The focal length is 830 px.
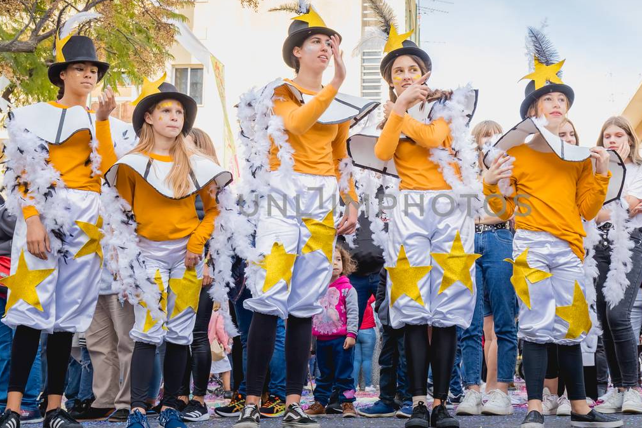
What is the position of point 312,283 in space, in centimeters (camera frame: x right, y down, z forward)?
(-5, 37, 444)

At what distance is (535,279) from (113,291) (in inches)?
96.6

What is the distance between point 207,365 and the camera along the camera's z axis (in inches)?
234

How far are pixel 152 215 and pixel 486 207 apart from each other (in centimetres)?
212

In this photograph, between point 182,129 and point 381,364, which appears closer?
point 182,129

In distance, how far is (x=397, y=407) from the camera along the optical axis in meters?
5.78

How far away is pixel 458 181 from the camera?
464 centimetres

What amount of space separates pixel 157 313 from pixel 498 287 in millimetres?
2418

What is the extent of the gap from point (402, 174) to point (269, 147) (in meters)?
0.78

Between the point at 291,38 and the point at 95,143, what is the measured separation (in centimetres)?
126

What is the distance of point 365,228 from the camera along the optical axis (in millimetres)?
6014

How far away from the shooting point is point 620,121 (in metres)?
5.87

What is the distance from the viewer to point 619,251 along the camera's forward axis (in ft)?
16.9

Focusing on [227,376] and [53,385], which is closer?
[53,385]

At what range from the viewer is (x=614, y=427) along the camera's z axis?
4322mm

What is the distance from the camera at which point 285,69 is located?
2834 cm

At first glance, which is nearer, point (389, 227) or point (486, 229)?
point (389, 227)

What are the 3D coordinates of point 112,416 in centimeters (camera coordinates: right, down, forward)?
(-137, 133, 561)

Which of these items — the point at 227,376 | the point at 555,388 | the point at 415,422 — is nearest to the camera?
the point at 415,422

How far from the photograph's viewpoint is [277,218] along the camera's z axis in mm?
4421

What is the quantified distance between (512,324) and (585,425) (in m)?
1.24

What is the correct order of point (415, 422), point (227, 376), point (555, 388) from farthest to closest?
point (227, 376) > point (555, 388) > point (415, 422)

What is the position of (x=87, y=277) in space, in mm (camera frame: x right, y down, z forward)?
(-1282, 352, 4689)
